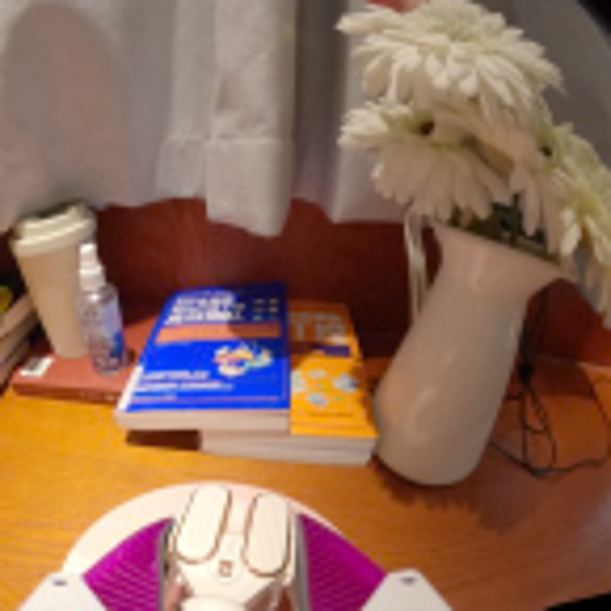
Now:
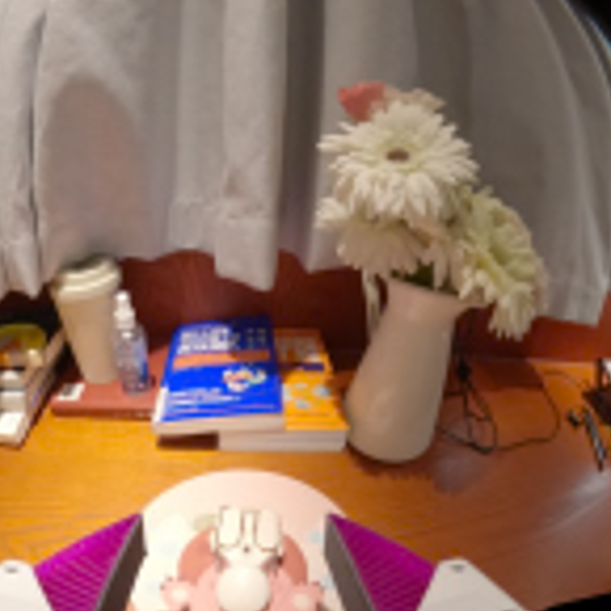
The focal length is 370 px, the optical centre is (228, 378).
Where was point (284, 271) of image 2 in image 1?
[302, 225]
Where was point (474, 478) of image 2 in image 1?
[524, 509]
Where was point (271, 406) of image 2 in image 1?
[274, 399]
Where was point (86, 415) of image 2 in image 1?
[49, 395]
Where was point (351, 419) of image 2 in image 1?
[382, 423]
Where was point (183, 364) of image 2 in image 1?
[168, 337]
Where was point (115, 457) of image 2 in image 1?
[74, 451]
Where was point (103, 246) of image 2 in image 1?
[74, 191]
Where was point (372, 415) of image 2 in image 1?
[411, 419]
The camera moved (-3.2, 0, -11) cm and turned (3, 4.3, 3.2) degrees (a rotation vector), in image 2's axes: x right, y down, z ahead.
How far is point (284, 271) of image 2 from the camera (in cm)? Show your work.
Same point in image 1: (302, 225)
Lens distortion: too large to triangulate
Depth by eye ≈ 51.4 cm
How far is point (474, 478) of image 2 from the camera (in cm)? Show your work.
Same point in image 1: (524, 509)
Lens distortion: too large to triangulate
Depth by eye ≈ 37.4 cm
